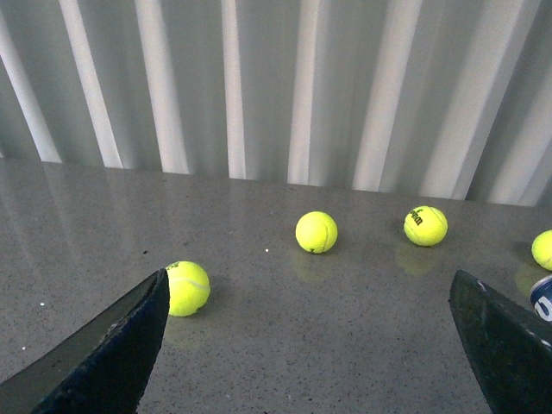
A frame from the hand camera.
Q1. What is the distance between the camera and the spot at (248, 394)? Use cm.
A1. Roughly 34.9 cm

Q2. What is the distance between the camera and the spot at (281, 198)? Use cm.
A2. Roughly 71.2 cm

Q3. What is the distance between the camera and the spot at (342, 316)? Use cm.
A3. Roughly 44.7 cm

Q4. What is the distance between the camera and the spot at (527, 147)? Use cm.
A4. Roughly 66.2 cm

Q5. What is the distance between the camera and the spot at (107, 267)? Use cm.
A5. Roughly 49.9 cm

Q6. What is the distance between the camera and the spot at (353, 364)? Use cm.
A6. Roughly 38.6 cm

